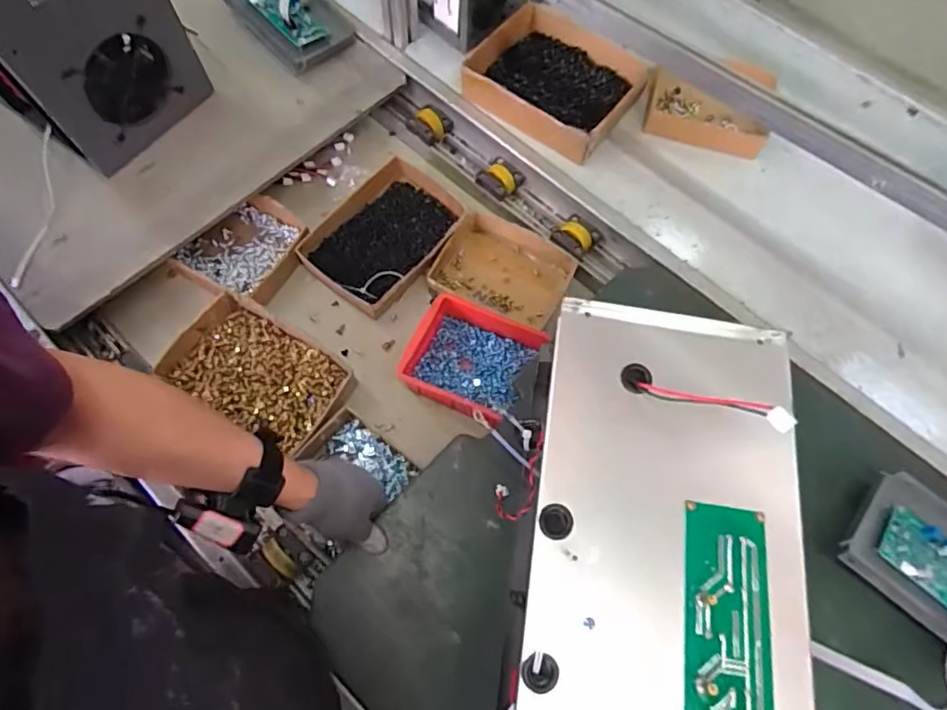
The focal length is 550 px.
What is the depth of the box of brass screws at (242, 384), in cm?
72.4
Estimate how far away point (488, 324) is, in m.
0.704
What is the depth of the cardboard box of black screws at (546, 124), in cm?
82.5
